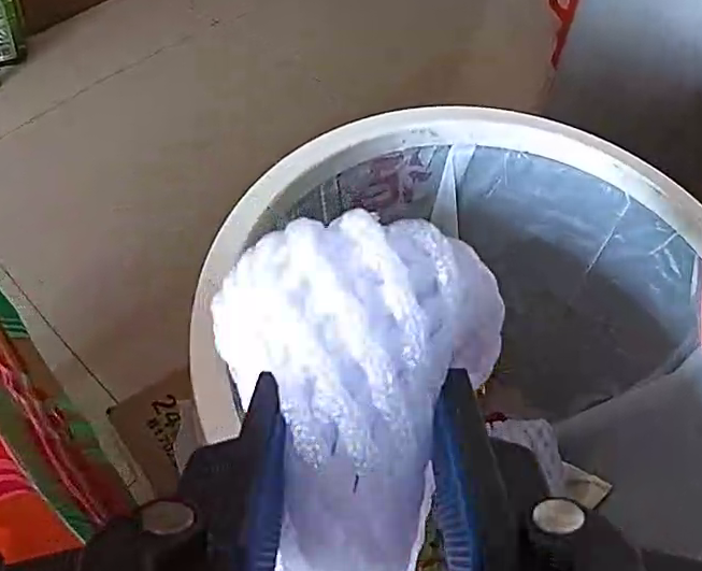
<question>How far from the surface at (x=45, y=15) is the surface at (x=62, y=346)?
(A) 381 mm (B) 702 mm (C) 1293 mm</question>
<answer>B</answer>
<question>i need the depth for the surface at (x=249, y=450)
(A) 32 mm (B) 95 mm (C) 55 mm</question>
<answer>B</answer>
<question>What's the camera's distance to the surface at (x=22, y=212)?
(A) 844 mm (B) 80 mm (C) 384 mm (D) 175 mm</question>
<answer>A</answer>
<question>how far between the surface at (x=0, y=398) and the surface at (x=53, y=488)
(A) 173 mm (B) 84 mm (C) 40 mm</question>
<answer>C</answer>
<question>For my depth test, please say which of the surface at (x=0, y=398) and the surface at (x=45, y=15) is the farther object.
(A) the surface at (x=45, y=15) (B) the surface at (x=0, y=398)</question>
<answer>A</answer>
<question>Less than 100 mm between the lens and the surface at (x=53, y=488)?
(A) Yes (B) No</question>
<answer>B</answer>
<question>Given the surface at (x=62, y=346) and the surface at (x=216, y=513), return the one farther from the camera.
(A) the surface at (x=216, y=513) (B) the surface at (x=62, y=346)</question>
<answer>B</answer>
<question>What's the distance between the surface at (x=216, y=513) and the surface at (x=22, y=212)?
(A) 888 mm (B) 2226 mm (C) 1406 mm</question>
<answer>A</answer>
